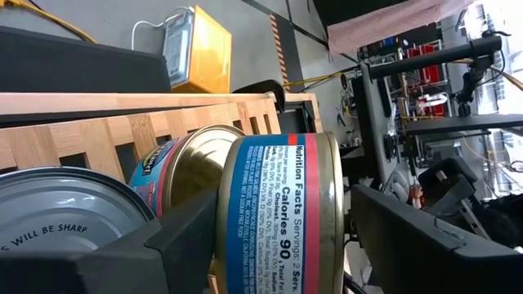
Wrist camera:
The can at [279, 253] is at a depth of nine centimetres.
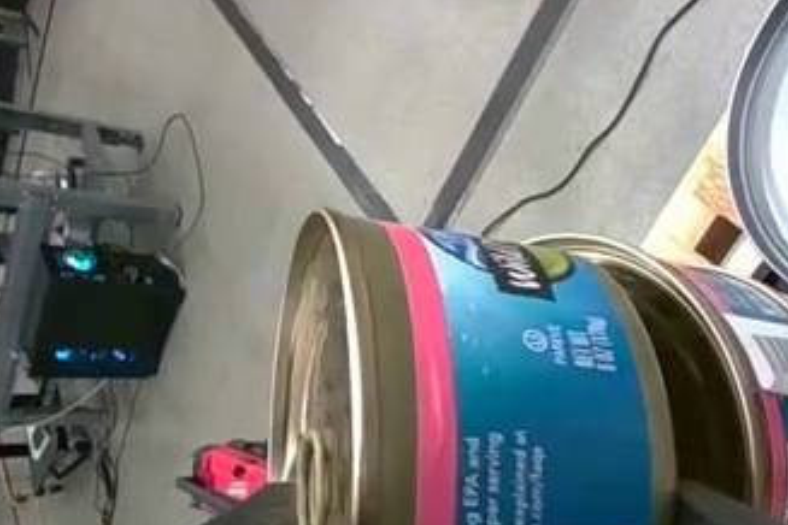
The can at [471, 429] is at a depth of ten centimetres.
